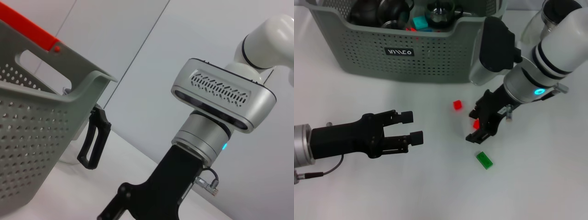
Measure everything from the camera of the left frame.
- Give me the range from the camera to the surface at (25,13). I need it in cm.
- 48.1 cm
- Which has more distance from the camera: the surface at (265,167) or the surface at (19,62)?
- The surface at (265,167)
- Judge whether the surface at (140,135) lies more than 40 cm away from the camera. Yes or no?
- Yes
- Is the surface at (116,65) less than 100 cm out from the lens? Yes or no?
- Yes
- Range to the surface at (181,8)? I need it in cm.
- 87.7 cm
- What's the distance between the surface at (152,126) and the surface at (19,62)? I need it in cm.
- 54.9 cm
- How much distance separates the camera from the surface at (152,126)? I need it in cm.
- 91.1 cm
